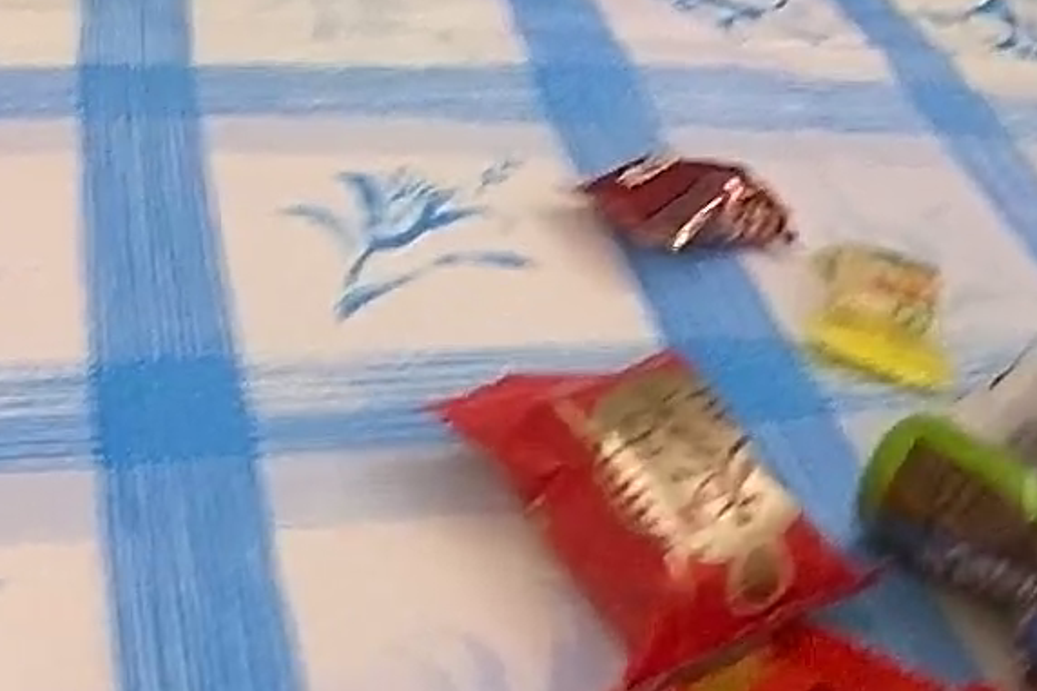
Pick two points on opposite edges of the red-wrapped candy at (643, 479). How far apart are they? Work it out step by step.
True size ≈ 5.1 cm
Opposite edges: (572, 374), (750, 637)
Apparent size = √((750 - 572)² + (637 - 374)²) = 318 px
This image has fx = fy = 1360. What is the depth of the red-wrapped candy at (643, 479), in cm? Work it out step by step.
Depth = focal length · true size / apparent size = 1360 · 5.1 / 318 = 21.8 cm
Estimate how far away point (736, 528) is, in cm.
21.0
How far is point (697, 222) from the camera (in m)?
0.295
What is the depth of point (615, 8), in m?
0.386
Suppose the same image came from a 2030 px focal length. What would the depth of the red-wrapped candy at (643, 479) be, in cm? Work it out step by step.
Depth = focal length · true size / apparent size = 2030 · 5.1 / 318 = 32.6 cm
